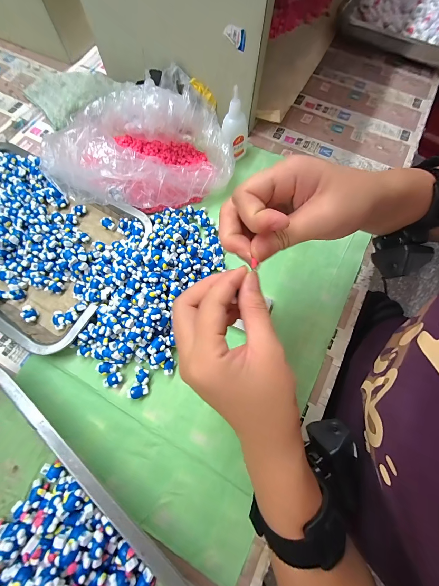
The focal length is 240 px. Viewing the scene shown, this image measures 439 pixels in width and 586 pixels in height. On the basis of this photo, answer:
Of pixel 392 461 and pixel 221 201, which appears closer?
pixel 392 461

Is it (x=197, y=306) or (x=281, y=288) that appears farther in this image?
(x=281, y=288)

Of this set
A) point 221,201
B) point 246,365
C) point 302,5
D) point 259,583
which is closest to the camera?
point 246,365

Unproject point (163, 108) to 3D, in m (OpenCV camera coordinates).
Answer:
(-0.071, -0.236, 0.298)

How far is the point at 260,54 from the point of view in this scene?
1.021 feet

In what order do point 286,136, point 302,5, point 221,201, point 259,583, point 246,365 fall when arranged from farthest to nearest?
point 302,5 > point 286,136 > point 221,201 > point 259,583 > point 246,365

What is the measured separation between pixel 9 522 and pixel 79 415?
0.095 meters

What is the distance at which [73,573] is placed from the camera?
0.608 feet

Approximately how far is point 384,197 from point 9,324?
0.385 meters

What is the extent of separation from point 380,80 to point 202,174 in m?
0.398

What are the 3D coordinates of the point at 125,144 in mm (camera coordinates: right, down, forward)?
(-142, -224, 351)

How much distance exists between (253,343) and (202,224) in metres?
0.223

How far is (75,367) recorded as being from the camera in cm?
27.2

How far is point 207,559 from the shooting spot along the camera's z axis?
223 mm

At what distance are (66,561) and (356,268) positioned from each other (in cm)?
40.5

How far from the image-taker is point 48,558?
0.187m

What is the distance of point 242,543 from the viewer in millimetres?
228

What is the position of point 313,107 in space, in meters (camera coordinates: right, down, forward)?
(0.164, -0.324, 0.410)

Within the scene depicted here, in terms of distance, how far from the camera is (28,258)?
301 mm

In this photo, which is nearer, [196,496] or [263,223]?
[263,223]

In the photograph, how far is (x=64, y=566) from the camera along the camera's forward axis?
0.182m

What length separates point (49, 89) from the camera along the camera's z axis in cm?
40.4

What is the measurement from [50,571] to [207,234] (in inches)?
13.43
